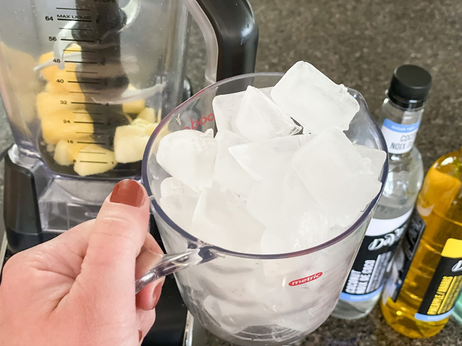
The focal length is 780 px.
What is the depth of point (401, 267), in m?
0.749
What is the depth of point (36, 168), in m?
0.715
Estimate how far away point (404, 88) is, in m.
0.653
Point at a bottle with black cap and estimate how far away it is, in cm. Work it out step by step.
Location: (393, 194)
Endpoints: (358, 318), (419, 66)
Apparent span = sqrt((419 - 358)^2 + (318 - 66)^2) = 259 px
Physical span: about 23.6 cm
Distance from the camera = focal length * physical span / apparent span = 780 * 23.6 / 259 = 71.1 cm
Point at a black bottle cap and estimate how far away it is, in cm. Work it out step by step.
Location: (409, 86)
Endpoints: (398, 104), (421, 67)
Apparent span = sqrt((421 - 398)^2 + (104 - 67)^2) = 44 px
Physical span: about 3.7 cm
Distance from the camera = focal length * physical span / apparent span = 780 * 3.7 / 44 = 65.6 cm
